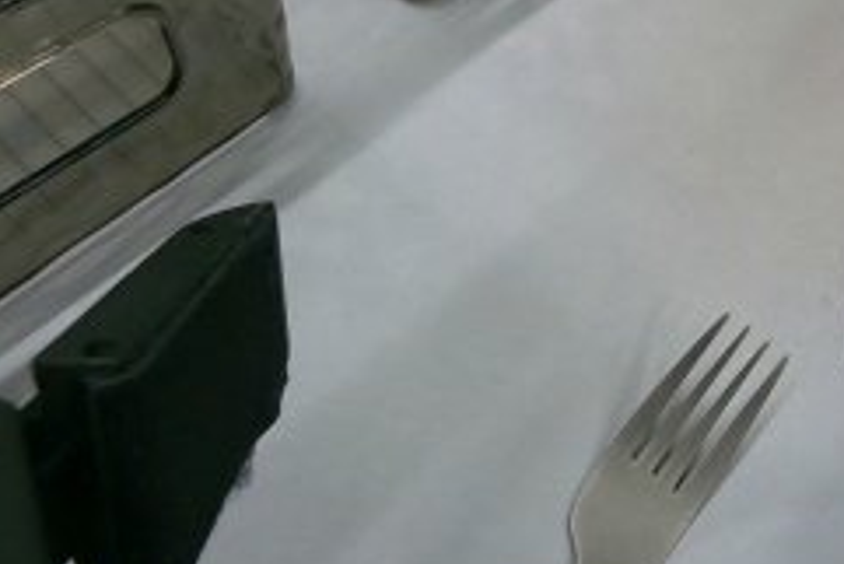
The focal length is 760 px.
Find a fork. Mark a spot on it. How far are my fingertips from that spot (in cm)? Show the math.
Where the fingertips would meet: at (575, 240), depth ≈ 11.4 cm
Fork: at (653, 478), depth ≈ 17.5 cm
Forward = object depth − fingertip depth = 17.5 − 11.4 = 6.1 cm
Right of the fingertips ≈ 2.3 cm
Down from the fingertips ≈ 5.9 cm
Straight-line distance = √(forward² + right² + down²) = √(6.1² + 2.3² + 5.9²) = 8.8 cm
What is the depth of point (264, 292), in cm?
9.0
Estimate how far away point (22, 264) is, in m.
0.174
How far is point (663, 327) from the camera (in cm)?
19.6
